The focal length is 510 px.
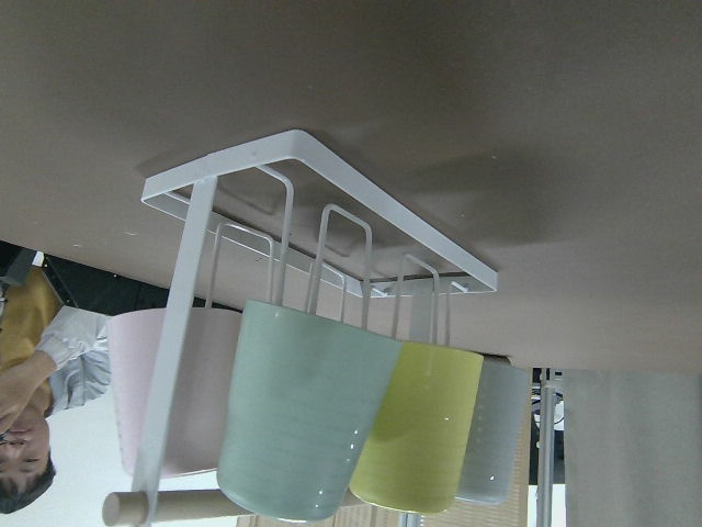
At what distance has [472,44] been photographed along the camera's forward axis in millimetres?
164

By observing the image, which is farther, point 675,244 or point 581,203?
point 675,244

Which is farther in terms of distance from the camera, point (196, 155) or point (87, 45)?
point (196, 155)

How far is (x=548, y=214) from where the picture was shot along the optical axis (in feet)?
0.907

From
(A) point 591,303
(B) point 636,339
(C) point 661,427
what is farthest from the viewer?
(C) point 661,427

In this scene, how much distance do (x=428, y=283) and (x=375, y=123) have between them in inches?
8.77

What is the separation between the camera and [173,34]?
17.9cm

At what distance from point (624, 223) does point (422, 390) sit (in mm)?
141

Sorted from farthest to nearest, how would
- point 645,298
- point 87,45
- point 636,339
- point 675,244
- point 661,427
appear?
point 661,427 > point 636,339 > point 645,298 > point 675,244 > point 87,45

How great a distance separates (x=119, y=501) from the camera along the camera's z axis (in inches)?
8.32

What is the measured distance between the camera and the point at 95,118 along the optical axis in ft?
0.798

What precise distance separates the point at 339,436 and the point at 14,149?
247mm

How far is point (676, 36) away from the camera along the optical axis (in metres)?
0.149

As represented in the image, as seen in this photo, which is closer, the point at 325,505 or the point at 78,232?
the point at 325,505

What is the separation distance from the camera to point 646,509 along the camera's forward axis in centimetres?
101.1

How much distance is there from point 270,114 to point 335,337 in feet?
0.326

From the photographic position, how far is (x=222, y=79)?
20.0cm

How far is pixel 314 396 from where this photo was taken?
20.2 centimetres

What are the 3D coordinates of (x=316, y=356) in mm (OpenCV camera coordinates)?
(-14, 35, 202)

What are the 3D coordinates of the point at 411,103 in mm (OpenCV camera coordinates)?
(23, -63, 198)

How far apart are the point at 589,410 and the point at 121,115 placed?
4.188ft

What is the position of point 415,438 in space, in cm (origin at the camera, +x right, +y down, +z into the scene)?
(3.1, 8.5, 25.1)

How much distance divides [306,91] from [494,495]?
0.824ft
